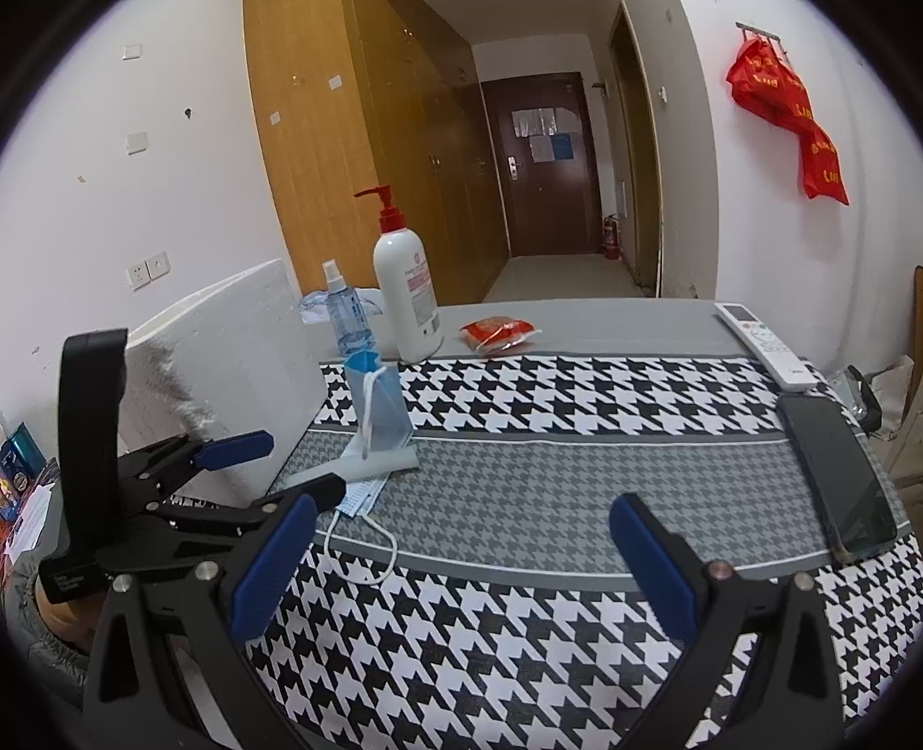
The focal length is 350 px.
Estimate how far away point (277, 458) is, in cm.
27.9
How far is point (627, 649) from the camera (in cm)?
12.2
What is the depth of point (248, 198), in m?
1.209
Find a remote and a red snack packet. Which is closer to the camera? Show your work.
Remote: pixel (735, 318), depth ≈ 32.2 cm
Red snack packet: pixel (491, 334), depth ≈ 37.2 cm
Comparison: 32.2 < 37.2
Closer to the camera: remote
